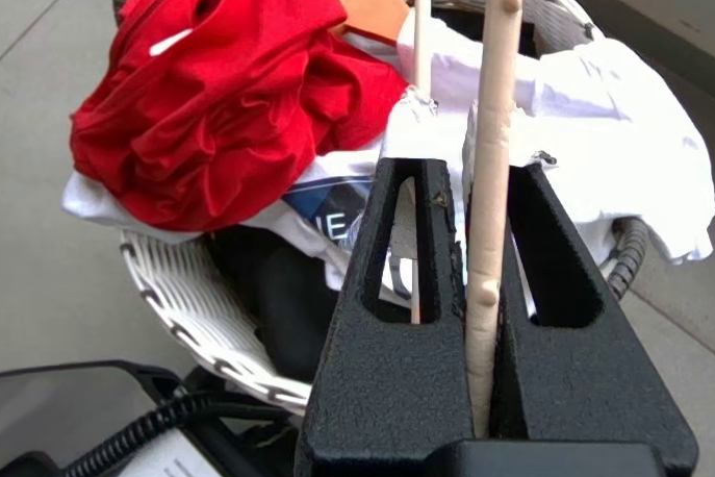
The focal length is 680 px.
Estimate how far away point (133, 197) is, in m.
0.463
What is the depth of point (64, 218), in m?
0.888
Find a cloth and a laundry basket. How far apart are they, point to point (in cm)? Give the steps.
Cloth: at (237, 92), depth ≈ 40.3 cm
Laundry basket: at (186, 293), depth ≈ 50.5 cm
Difference in the image plane ≈ 15.5 cm
Depth difference = 50.5 − 40.3 = 10.2 cm
Distance = √(difference in the image plane² + depth difference²) = √(15.5² + 10.2²) = 18.6 cm
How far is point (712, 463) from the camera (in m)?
0.663
